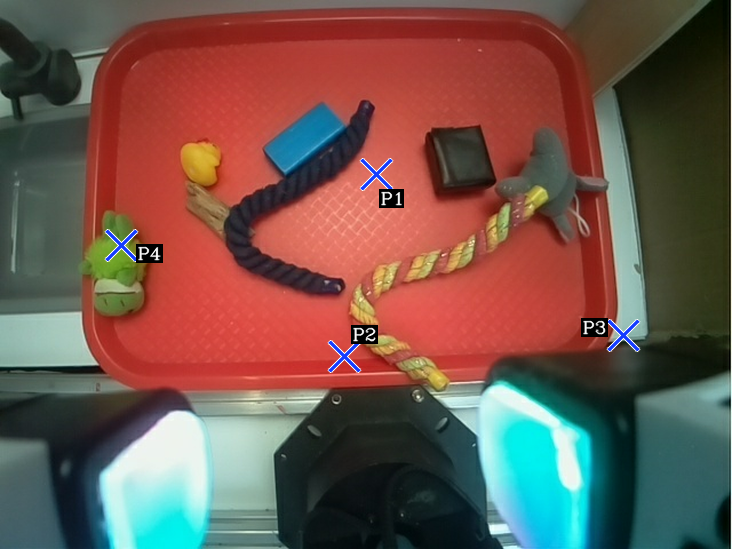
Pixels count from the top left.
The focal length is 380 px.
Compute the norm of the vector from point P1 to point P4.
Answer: 21.3 cm
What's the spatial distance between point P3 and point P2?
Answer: 24.8 cm
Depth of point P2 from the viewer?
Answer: 30.9 cm
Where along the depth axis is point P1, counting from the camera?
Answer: 31.9 cm
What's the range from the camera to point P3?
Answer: 32.1 cm
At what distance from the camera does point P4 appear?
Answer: 28.9 cm
